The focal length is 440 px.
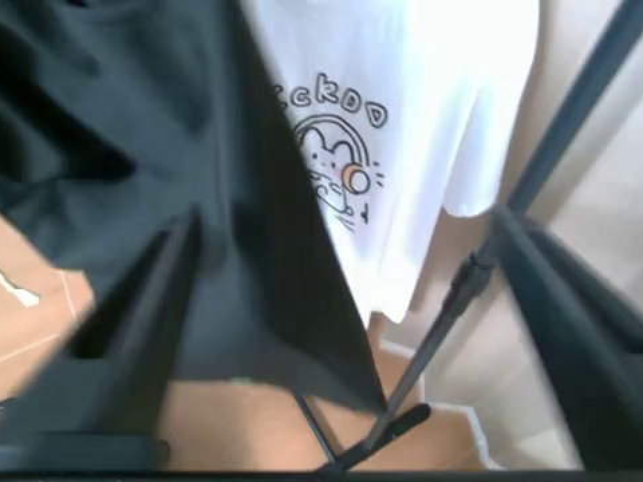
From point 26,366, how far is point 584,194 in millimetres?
1357

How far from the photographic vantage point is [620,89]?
0.460m

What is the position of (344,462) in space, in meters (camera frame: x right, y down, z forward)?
(0.057, 0.543, 1.050)

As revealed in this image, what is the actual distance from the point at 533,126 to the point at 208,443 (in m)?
1.012

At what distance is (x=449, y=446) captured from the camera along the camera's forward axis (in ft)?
3.711

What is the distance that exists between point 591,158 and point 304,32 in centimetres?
37.6

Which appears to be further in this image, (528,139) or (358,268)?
(358,268)

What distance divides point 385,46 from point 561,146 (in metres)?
0.271

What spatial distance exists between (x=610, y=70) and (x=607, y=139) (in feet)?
0.959

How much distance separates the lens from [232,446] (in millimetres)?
1083

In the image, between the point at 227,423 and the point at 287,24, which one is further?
the point at 227,423

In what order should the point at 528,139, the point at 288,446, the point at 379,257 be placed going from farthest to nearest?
the point at 288,446 > the point at 379,257 > the point at 528,139

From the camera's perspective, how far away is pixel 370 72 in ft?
1.719

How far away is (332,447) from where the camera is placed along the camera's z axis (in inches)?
43.24

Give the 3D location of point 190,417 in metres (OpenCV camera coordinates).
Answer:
(-0.343, 0.462, 1.117)

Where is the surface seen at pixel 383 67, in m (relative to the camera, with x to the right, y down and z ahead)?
(0.074, -0.207, 0.513)

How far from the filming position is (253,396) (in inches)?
45.58

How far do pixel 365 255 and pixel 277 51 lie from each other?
36.6cm

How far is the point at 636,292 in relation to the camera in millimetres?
574

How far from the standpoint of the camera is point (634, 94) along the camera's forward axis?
17.72 inches

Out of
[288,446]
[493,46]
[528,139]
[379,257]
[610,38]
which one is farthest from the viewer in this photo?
[288,446]

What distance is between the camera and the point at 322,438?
3.624 feet
